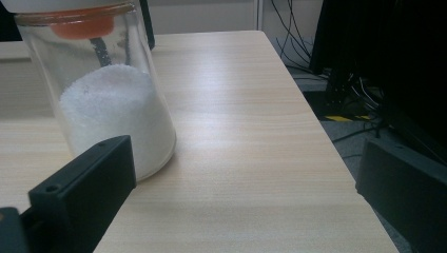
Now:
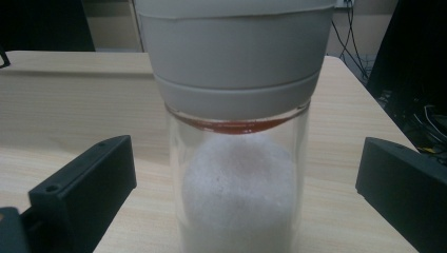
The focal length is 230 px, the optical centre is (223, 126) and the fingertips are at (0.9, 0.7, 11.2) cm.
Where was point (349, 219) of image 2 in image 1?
[253, 135]
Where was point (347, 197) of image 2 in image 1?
[255, 123]
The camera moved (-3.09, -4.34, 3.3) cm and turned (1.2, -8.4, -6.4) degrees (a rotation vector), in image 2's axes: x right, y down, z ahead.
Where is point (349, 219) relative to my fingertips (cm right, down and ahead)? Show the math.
Match in image 1: (253, 135)
Lens distortion: small
Corrected for the turn = (253, 135) rotated by (-1.2, 8.4, 6.4) degrees = (287, 145)
Disparity in y = 145 - 219 = -74 px
Pixels from centre = 145 - 126 = 19 px
Depth = (focal length · move down - pixels from centre · move ahead) / disparity = (230 · (-4.34) - 19 · 3.3) / (-74) = (-998.2 - 62.7) / (-74) = -1060.9 / (-74) = 14.3 cm
Right of the camera = (x - centre x) · depth / focal length = (349 - 223) · 14.3 / 230 = 7.8 cm
Down from the camera = (y - centre y) · depth / focal length = (219 - 126) · 14.3 / 230 = 5.8 cm
Offset = (right, down, depth) - fingertips = (7.8, 5.8, 14.3) - (0.9, 0.7, 11.2) = (6.9, 5.1, 3.1) cm
Would closing now pinch that exact spot? no
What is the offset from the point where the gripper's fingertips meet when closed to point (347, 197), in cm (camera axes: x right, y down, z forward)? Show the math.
Match in image 1: (255, 123)
Lens distortion: small
Corrected for the turn = (255, 123) rotated by (-1.2, 8.4, 6.4) degrees = (290, 133)
Disparity in y = 133 - 197 = -64 px
Pixels from centre = 133 - 126 = 7 px
Depth = (focal length · move down - pixels from centre · move ahead) / disparity = (230 · (-4.34) - 7 · 3.3) / (-64) = (-998.2 - 23.1) / (-64) = -1021.3 / (-64) = 16.0 cm
Right of the camera ≈ 8.8 cm
Down from the camera ≈ 5.0 cm
Offset = (right, down, depth) - fingertips = (8.8, 5.0, 16.0) - (0.9, 0.7, 11.2) = (7.9, 4.3, 4.8) cm
Would closing now pinch that exact spot? no
